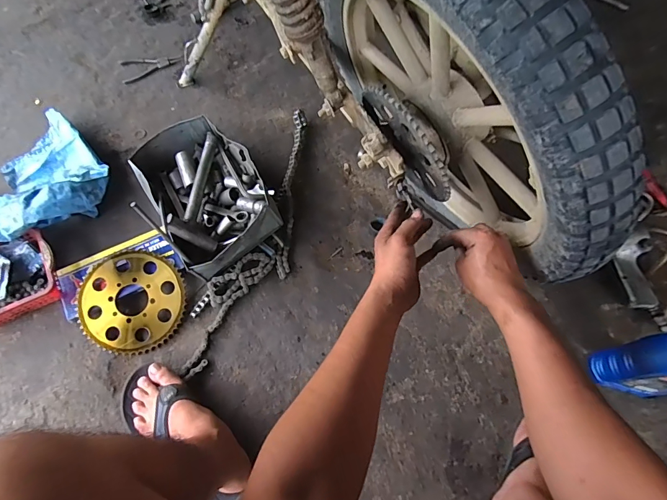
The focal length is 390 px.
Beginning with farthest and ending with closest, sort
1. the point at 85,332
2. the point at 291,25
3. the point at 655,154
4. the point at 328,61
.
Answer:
the point at 655,154 > the point at 85,332 > the point at 328,61 > the point at 291,25

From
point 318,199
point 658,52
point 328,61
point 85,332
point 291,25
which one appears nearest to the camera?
point 291,25

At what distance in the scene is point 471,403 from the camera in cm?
73.5

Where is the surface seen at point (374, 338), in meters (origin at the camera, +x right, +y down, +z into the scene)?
(0.044, 0.101, 0.449)

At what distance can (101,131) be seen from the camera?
94.2 cm

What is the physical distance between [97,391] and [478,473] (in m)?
0.691

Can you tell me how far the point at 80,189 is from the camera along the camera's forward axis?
76.5 centimetres

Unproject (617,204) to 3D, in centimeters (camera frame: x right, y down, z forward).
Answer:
(26.8, -4.3, 40.6)

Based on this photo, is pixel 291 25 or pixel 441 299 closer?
pixel 291 25

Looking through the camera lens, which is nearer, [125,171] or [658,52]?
[125,171]

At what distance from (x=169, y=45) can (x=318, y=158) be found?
57.5cm

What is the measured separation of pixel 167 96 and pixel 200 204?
0.402 metres

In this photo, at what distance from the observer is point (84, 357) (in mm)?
709

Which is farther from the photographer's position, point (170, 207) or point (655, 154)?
point (655, 154)

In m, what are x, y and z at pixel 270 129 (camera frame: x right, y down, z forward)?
(-0.163, -0.304, 0.991)

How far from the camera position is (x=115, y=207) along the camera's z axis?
34.68 inches

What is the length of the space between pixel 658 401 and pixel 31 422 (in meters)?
1.120

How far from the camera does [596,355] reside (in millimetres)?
746

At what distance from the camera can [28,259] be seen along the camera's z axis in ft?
2.467

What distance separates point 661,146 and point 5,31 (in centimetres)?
178.3

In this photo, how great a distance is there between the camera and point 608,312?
829 millimetres

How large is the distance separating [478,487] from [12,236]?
96.7 centimetres

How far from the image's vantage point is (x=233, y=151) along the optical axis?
890 millimetres
